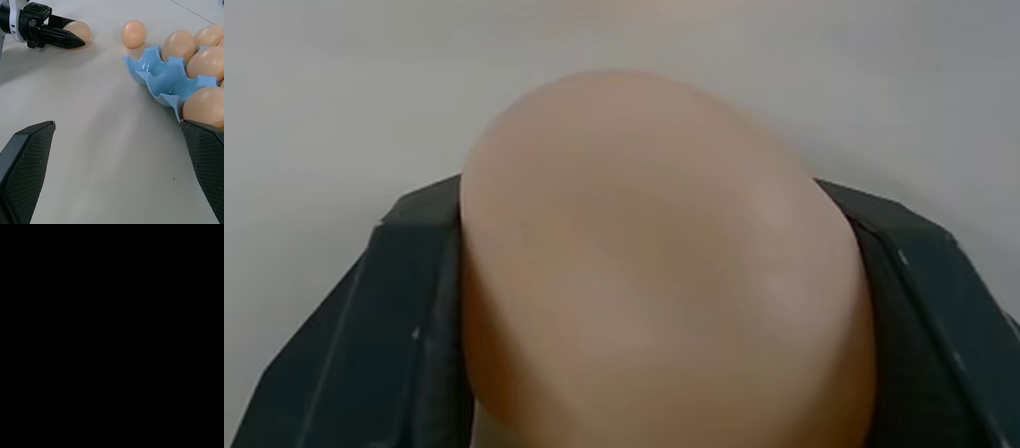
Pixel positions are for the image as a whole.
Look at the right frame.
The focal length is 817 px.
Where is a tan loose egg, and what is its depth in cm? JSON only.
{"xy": [670, 294], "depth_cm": 7.1}
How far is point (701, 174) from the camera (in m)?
0.077
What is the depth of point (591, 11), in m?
0.146
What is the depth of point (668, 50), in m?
0.139
